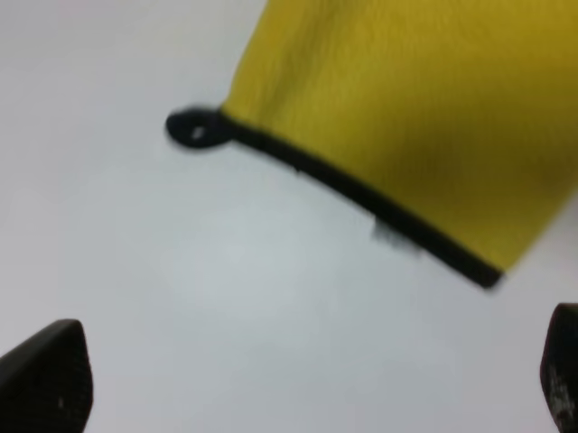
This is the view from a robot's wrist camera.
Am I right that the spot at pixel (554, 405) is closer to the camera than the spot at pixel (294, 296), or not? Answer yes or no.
yes
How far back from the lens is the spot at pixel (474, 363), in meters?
0.233
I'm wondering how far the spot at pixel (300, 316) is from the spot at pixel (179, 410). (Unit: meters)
0.077
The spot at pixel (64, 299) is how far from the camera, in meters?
0.265
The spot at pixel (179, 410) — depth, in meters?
0.263
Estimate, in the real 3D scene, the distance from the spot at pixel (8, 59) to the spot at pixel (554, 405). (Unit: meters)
0.251
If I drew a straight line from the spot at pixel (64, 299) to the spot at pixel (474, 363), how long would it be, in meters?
0.190
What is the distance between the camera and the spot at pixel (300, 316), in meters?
0.246
